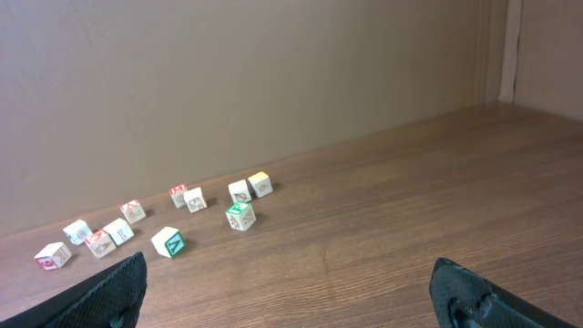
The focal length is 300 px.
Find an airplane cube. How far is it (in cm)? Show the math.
Pixel: (53, 256)
Opposite edges: (44, 247), (61, 265)
Size in pixels = √((61 − 44)² + (265 − 247)²) = 25 px
Actual size ≈ 4.0 cm
Depth = focal length × actual size / size in pixels = 300 × 4.0 / 25 = 48.0 cm
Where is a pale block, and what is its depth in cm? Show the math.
Pixel: (118, 229)
Opposite edges: (112, 222), (124, 240)
Size in pixels = √((124 − 112)² + (240 − 222)²) = 22 px
Actual size ≈ 3.6 cm
Depth = focal length × actual size / size in pixels = 300 × 3.6 / 22 = 49.1 cm
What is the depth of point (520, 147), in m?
0.461
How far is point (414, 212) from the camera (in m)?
0.383
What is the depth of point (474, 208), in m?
0.365
